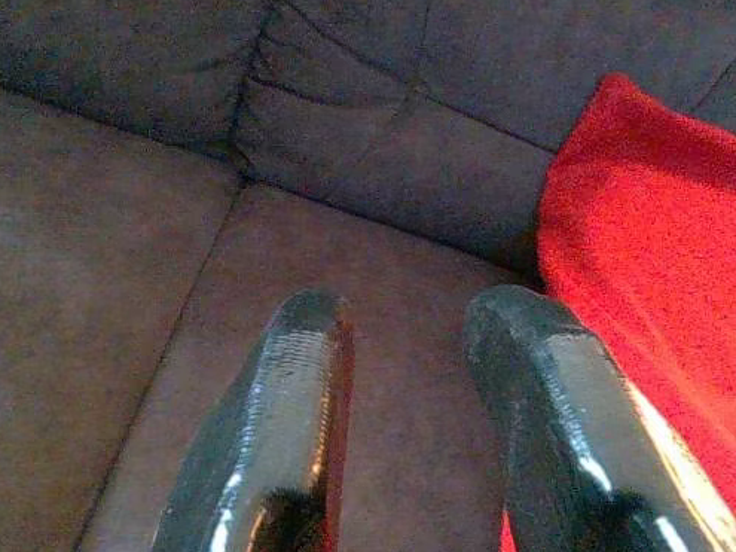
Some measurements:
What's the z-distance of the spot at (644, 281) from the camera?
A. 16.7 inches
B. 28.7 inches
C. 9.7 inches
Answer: A
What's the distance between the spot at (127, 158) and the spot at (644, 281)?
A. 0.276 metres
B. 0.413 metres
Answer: B
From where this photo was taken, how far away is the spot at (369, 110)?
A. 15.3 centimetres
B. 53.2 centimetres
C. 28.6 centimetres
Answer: B
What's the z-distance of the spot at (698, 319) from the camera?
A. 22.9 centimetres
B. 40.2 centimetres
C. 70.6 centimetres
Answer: B
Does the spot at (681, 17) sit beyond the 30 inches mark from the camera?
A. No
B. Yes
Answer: A
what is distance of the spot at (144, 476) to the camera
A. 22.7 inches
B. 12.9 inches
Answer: B
